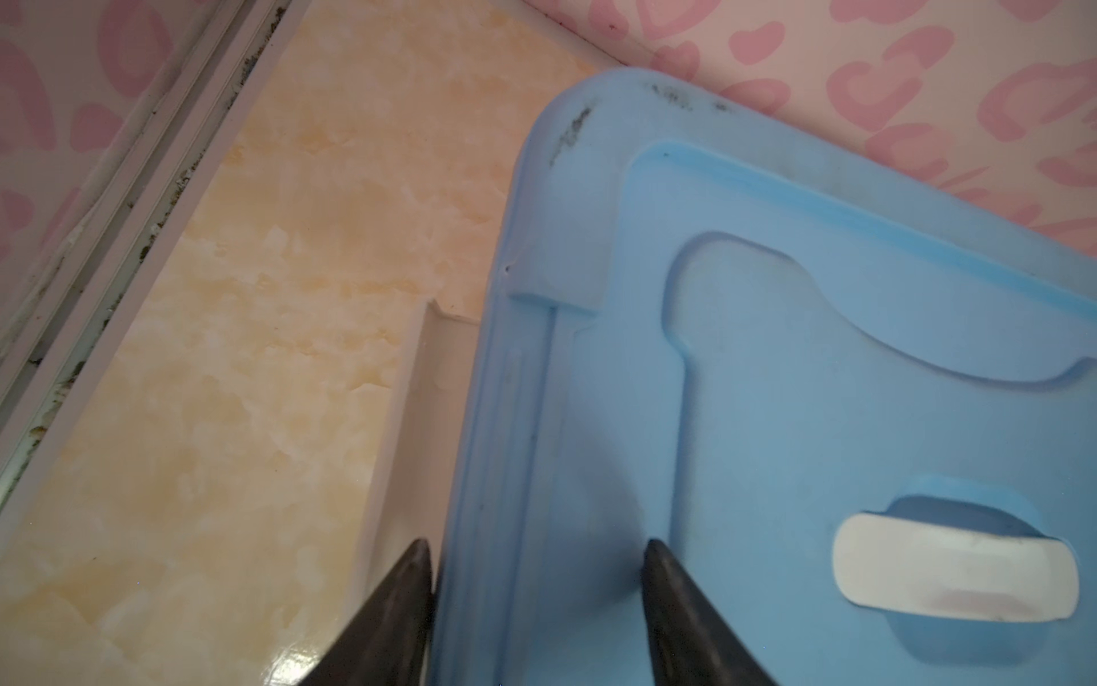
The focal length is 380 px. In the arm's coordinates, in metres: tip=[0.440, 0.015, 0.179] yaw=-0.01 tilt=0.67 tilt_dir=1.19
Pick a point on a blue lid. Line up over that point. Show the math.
Blue lid: pixel (779, 346)
Spot straight below the gripper: (531, 563)
Error right in the picture ≈ 0.071 m
Error up in the picture ≈ 0.052 m
Picture right, in the arm's axes = (cos(yaw), sin(yaw)) = (cos(-0.01), sin(-0.01)) = (1.000, -0.010)
Picture up, in the arm's axes = (-sin(yaw), cos(yaw)) = (0.010, 1.000)
Move = error right · picture right + error up · picture up = 0.071 · (1.000, -0.010) + 0.052 · (0.010, 1.000) = (0.072, 0.051) m
Goal = tip + move = (0.440, 0.015) + (0.072, 0.051) = (0.512, 0.066) m
Length of the move = √(0.072² + 0.051²) = 0.088 m
Lined up to begin with (within 0.02 m)? 0.088 ≥ 0.02, so no
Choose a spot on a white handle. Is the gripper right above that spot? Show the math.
White handle: pixel (916, 567)
Spot straight below the gripper: (531, 563)
Error right in the picture ≈ 0.116 m
Error up in the picture ≈ -0.009 m
Picture right, in the arm's axes = (cos(yaw), sin(yaw)) = (cos(-0.01), sin(-0.01)) = (1.000, -0.010)
Picture up, in the arm's axes = (-sin(yaw), cos(yaw)) = (0.010, 1.000)
Move = error right · picture right + error up · picture up = 0.116 · (1.000, -0.010) + (-0.009) · (0.010, 1.000) = (0.116, -0.010) m
Goal = tip + move = (0.440, 0.015) + (0.116, -0.010) = (0.556, 0.005) m
Length of the move = √(0.116² + (-0.010)²) = 0.116 m
Lined up (within 0.02 m)? 0.116 ≥ 0.02, so no
